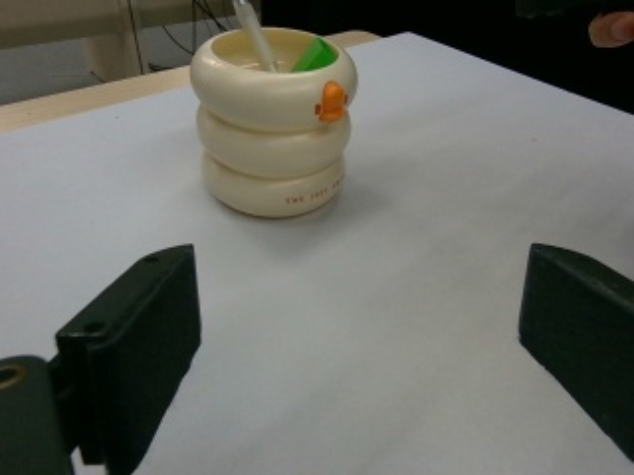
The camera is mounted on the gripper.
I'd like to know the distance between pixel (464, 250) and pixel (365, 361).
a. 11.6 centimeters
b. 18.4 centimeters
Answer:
a
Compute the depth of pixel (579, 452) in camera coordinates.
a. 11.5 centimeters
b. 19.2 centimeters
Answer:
b
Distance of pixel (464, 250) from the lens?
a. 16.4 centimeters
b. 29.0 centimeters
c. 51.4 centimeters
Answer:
b
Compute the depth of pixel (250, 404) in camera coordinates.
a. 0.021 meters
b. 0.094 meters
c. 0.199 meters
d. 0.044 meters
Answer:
c
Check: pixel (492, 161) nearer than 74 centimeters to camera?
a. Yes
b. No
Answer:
a
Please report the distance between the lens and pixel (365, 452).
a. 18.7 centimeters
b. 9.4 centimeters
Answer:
a
